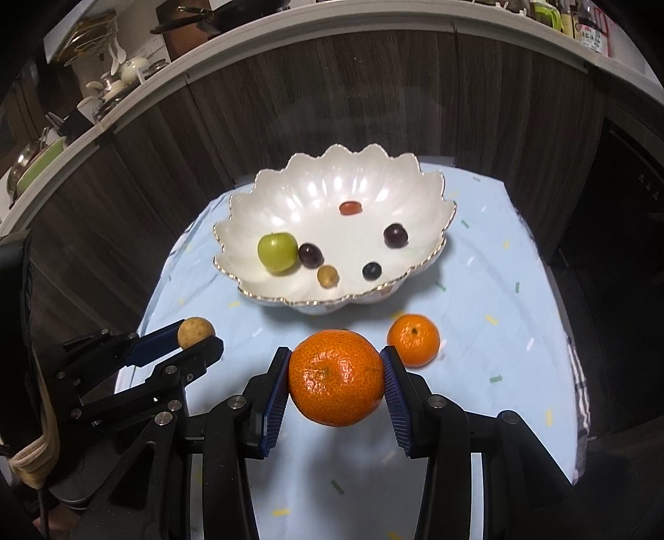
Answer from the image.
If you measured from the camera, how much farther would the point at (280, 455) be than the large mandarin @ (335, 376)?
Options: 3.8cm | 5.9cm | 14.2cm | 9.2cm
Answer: 9.2cm
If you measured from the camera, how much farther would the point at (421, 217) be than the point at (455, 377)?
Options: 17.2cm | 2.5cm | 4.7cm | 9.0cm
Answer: 9.0cm
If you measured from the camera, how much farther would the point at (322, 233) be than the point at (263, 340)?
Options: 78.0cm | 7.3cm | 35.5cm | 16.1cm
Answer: 7.3cm
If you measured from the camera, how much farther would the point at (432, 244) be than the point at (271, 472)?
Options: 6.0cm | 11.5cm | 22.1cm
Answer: 6.0cm
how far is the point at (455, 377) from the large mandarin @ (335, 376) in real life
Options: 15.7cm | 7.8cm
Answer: 15.7cm
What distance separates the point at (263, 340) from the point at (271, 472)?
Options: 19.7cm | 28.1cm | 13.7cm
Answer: 13.7cm
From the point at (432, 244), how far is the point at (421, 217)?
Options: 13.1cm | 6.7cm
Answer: 6.7cm
